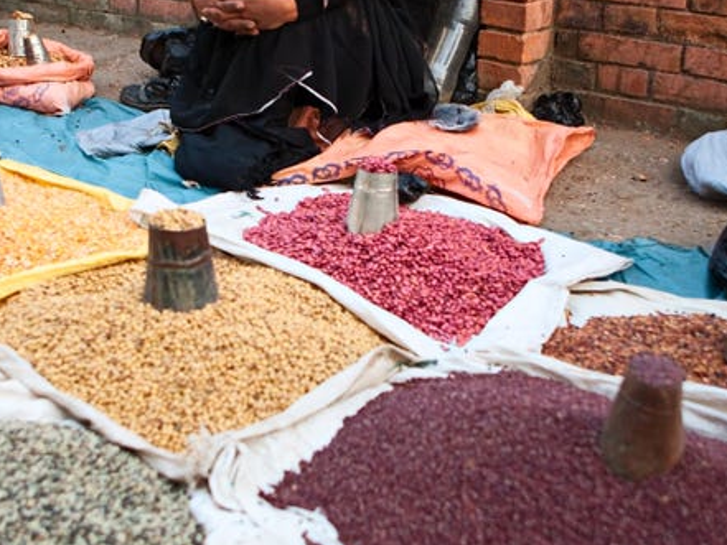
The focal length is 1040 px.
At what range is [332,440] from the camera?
7.22 feet

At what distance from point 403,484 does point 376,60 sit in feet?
7.12

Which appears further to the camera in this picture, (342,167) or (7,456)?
(342,167)

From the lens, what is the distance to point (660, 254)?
3200mm

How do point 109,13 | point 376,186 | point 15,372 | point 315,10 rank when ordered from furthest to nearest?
point 109,13, point 315,10, point 376,186, point 15,372

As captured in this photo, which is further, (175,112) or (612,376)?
(175,112)

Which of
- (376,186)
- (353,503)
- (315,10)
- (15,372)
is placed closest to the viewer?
(353,503)

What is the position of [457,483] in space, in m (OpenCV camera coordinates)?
(0.17, 0.39, 1.92)

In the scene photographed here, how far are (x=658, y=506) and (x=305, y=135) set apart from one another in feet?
7.33

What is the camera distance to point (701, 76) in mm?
4025

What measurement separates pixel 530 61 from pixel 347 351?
2.17 metres

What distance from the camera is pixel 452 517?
6.12 feet

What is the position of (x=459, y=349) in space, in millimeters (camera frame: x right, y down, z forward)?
(236, 191, 2582)

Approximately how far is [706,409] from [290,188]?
173cm

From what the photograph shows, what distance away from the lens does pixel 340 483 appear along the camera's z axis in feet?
6.63

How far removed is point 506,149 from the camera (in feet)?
12.0

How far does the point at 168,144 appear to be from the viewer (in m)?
4.02

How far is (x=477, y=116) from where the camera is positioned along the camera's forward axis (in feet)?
12.4

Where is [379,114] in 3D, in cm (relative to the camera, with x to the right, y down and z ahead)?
(6, -60, 391)

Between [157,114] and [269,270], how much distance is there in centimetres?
162

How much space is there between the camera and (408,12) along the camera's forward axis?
13.0ft

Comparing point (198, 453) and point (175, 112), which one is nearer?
point (198, 453)

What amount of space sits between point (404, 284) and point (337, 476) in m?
0.87
